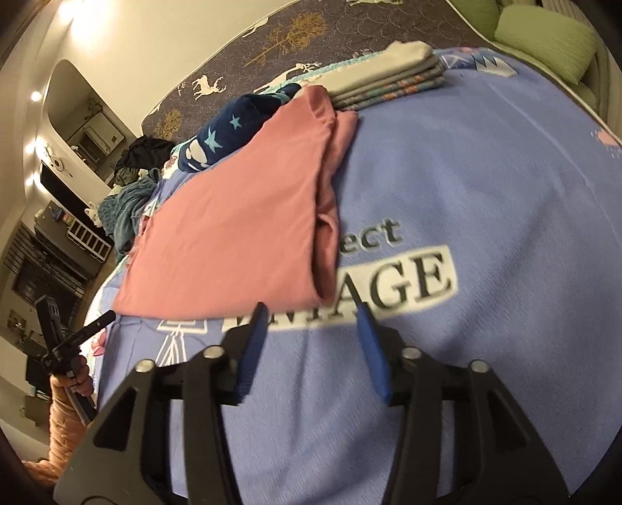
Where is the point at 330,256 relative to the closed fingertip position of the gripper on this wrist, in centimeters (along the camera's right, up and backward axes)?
(1.1, 3.0, -2.4)

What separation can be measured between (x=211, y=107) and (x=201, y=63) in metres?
0.35

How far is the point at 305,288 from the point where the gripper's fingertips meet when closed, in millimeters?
23

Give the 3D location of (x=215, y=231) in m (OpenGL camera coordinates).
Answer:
(-0.105, 0.016, -0.248)

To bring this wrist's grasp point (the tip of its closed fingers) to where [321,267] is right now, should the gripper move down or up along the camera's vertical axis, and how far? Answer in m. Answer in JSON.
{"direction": "up", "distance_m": 0.023}

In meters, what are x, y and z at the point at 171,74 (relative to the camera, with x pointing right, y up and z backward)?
(-0.904, 1.109, -1.032)

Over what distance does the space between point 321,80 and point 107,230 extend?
1.41m

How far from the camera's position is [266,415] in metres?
0.11

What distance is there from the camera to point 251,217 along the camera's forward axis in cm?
22.6

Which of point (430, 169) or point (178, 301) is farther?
point (178, 301)

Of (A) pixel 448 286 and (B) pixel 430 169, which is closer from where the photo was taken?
(A) pixel 448 286

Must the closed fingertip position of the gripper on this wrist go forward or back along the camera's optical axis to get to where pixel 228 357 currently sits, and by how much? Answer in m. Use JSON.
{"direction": "back", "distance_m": 0.055}

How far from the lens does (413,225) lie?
140mm

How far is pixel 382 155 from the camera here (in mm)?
195

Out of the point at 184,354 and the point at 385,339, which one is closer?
the point at 385,339

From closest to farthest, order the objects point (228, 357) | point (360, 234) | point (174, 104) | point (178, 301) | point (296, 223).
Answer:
point (228, 357), point (360, 234), point (296, 223), point (178, 301), point (174, 104)

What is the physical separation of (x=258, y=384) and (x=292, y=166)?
0.20 meters

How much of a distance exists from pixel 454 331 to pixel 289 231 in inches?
5.37

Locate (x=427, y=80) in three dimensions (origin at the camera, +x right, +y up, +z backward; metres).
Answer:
(0.153, 0.218, -0.231)

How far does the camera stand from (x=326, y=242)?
0.16 meters

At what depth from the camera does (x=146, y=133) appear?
1.24 m

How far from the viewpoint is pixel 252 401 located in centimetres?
12.0

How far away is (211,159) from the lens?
18.84 inches

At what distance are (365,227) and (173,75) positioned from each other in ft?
5.49

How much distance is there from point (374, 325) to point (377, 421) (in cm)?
4.9

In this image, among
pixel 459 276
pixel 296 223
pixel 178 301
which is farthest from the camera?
pixel 178 301

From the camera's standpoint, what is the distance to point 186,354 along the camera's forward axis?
0.17 m
